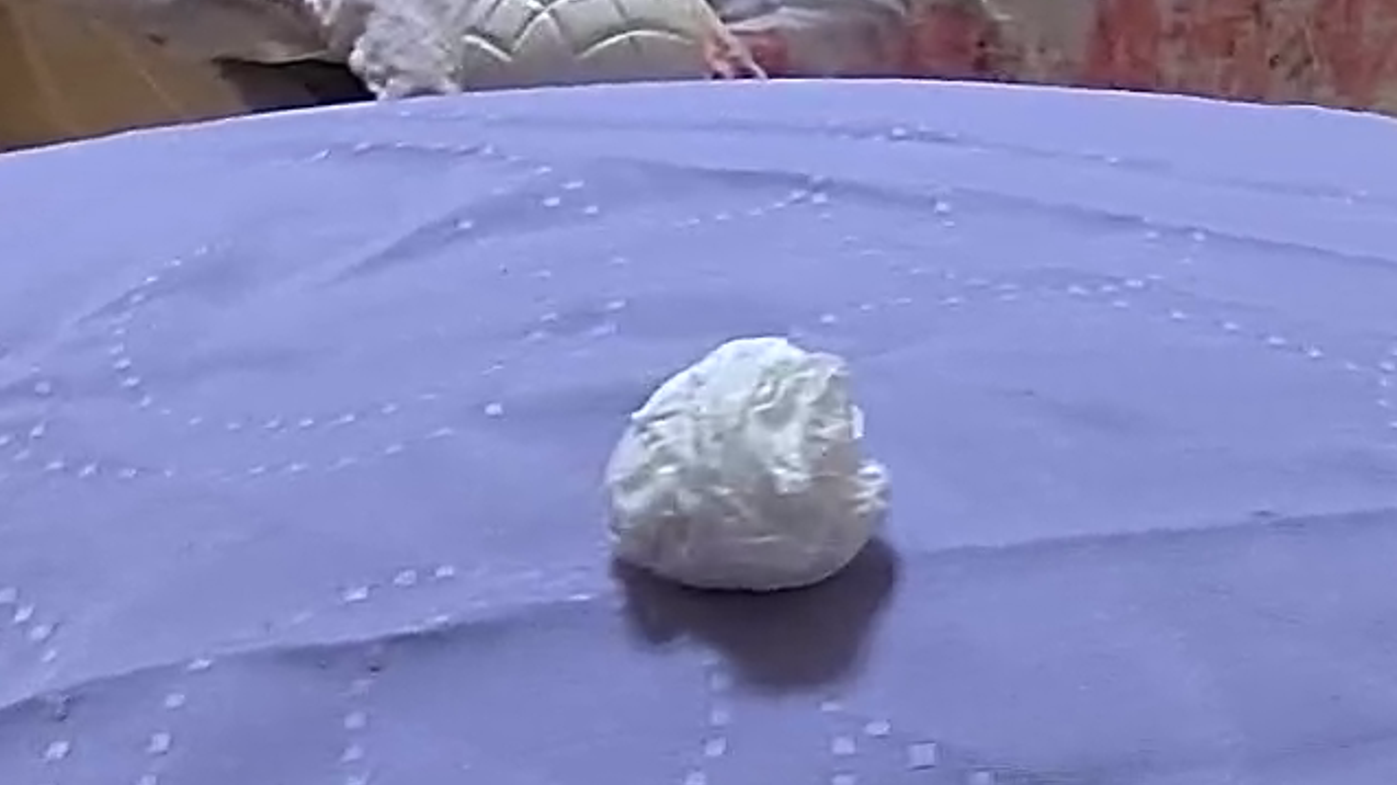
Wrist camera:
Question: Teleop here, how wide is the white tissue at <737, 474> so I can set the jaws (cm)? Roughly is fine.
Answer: 4 cm

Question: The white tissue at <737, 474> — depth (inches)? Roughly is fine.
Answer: 8 in

